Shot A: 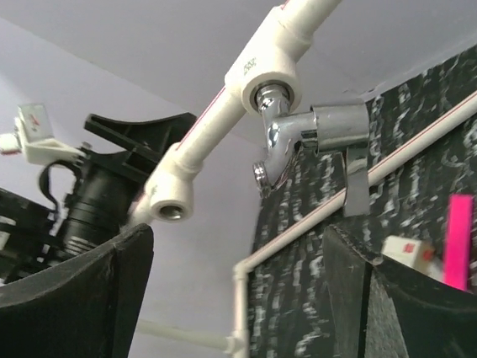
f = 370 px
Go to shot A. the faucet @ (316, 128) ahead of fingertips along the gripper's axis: 0.064 meters
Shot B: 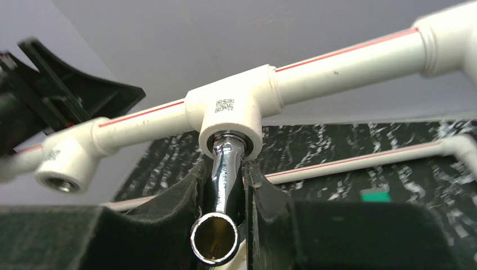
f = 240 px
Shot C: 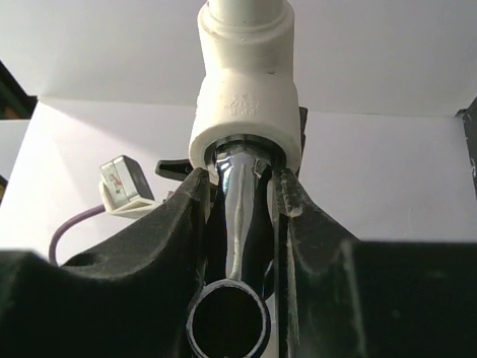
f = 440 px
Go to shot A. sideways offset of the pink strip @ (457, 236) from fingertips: 0.272 meters right
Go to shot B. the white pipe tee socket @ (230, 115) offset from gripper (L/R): 0.004 meters right
